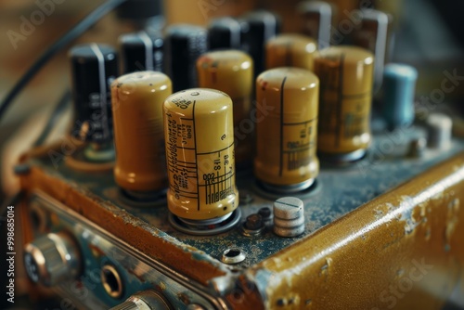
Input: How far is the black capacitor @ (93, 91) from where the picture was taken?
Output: About 0.366 meters
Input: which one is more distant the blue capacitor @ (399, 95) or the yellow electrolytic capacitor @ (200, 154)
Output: The blue capacitor
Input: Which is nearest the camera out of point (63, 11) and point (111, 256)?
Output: Point (111, 256)
